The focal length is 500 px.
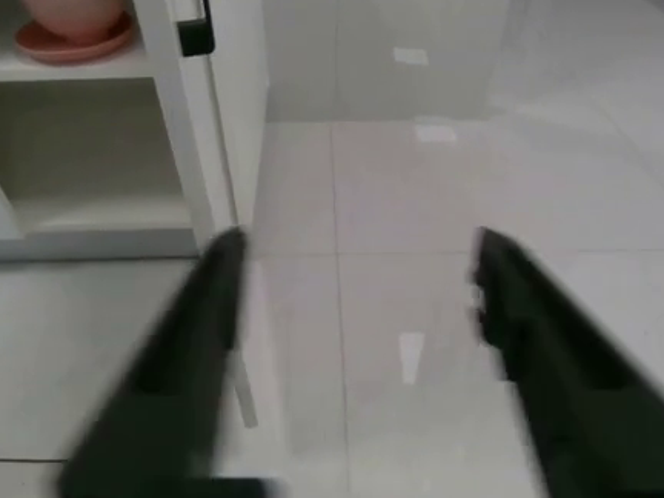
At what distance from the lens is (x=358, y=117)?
1332 millimetres

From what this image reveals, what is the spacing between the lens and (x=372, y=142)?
4.040ft

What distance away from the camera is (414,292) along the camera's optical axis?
914 mm

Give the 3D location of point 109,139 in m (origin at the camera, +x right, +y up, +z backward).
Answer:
(-0.464, 0.229, -1.040)

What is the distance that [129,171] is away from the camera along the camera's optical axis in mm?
970

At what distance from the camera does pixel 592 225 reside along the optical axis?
1026mm

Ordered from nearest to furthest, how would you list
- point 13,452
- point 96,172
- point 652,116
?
point 13,452
point 96,172
point 652,116

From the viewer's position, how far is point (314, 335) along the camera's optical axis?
0.855 m

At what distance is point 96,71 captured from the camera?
2.311 ft

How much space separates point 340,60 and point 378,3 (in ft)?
0.527

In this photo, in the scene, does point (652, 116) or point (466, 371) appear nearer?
point (466, 371)

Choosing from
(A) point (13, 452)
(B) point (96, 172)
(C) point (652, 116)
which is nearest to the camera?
(A) point (13, 452)

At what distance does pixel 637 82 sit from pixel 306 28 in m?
0.947

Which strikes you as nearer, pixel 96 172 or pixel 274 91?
pixel 96 172

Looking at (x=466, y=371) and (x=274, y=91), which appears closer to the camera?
(x=466, y=371)

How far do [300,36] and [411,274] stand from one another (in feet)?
2.164

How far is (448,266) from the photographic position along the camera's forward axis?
955 millimetres

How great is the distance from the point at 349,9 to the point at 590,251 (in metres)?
0.757

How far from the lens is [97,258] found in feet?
3.239

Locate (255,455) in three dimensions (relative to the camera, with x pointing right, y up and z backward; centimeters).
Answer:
(-11.0, -29.9, -71.4)

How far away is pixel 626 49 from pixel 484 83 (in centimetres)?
59.0

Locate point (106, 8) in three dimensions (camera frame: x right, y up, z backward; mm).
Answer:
(-321, 342, -708)

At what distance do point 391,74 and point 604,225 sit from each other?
630 millimetres
